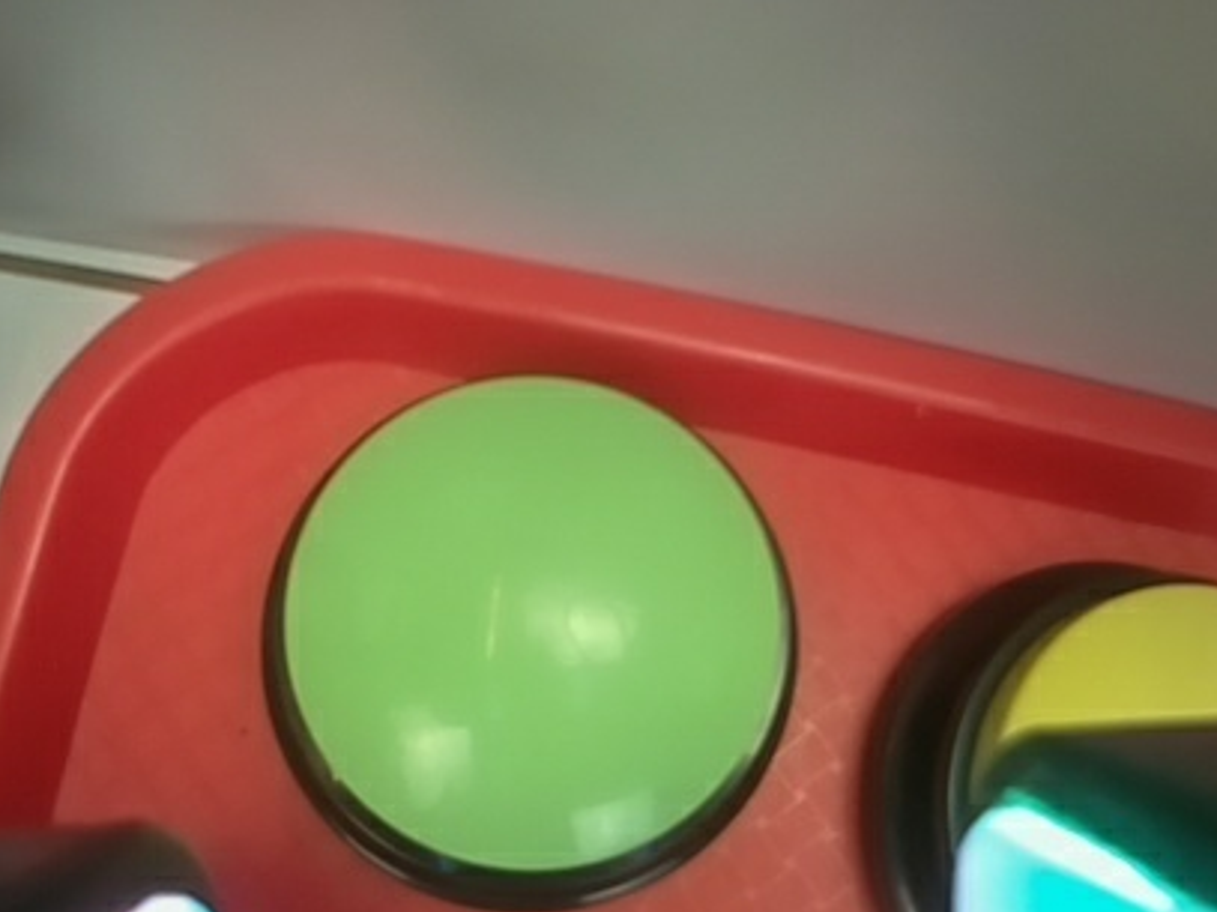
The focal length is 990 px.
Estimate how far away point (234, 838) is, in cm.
15.8
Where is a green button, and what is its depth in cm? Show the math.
Pixel: (527, 653)
Opposite edges: (530, 378), (530, 904)
Size in the image = 904 − 378 = 526 px
Physical size ≈ 7.6 cm
Depth = focal length × physical size / size in the image = 990 × 7.6 / 526 = 14.3 cm
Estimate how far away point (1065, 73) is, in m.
0.114
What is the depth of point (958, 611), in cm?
17.6
